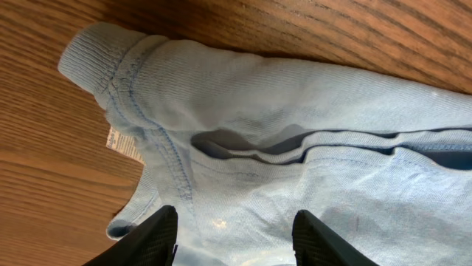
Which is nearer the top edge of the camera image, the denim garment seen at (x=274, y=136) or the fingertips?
the denim garment seen at (x=274, y=136)

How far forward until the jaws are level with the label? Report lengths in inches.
2.2

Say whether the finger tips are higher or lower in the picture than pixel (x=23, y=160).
lower

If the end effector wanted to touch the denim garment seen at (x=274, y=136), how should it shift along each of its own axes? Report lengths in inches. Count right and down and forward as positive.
0.8, -0.6, 1.6

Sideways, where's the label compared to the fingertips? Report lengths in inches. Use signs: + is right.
-2.7

